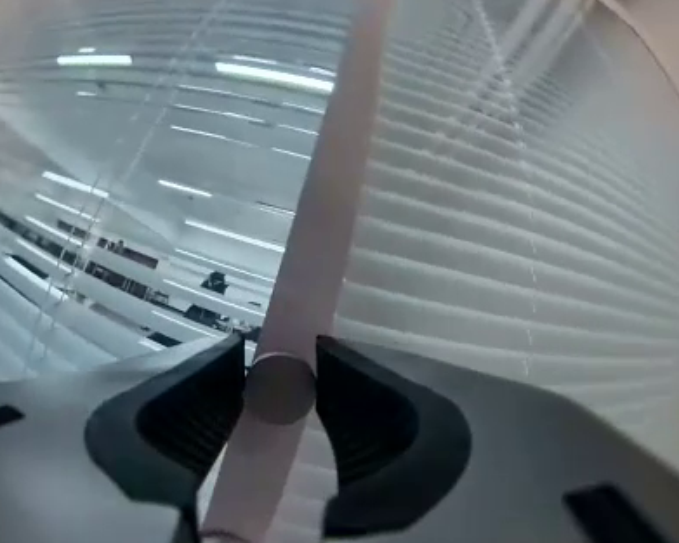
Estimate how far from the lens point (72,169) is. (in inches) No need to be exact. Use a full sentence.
From the viewpoint of this photo, point (72,169) is 5 inches away.
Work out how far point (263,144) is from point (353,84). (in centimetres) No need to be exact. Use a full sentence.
The 3D distance between point (263,144) and point (353,84) comes to 8 centimetres.
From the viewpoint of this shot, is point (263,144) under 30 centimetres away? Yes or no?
Yes
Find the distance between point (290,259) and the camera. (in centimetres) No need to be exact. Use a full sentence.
The z-distance from the camera to point (290,259) is 13 centimetres.
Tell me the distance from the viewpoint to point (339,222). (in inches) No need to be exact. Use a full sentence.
Relative to the camera, point (339,222) sits at a depth of 6 inches.
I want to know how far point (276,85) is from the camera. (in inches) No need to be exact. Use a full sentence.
Point (276,85) sits 7 inches from the camera.
